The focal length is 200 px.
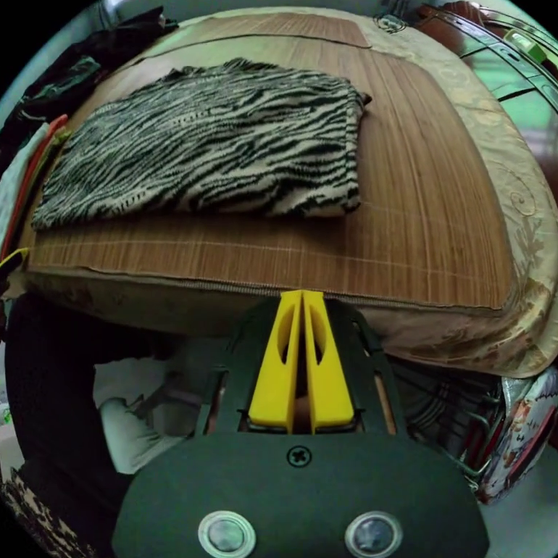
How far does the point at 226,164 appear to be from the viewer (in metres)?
0.214

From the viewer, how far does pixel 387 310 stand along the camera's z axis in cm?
18.7

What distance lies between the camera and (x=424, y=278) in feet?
0.610

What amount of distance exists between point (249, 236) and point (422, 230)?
0.201m

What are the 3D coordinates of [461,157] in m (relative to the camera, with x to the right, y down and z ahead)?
(0.306, -0.228, 0.220)

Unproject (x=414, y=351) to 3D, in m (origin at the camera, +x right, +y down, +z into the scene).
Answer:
(0.195, 0.101, 0.234)

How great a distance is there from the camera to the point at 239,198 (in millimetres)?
200

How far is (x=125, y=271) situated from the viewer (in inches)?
8.00

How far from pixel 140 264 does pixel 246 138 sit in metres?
0.202

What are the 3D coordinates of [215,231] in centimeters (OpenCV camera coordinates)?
(-6.7, -5.1, 20.7)

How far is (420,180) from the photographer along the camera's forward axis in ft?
0.701

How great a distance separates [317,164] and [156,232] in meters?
0.197

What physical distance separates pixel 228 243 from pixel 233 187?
0.197 feet

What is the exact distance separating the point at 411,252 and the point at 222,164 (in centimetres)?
24.1

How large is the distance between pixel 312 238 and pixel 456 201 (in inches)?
8.88

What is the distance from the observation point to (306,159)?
200 mm

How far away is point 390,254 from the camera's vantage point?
0.644 feet

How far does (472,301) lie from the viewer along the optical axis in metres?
0.171
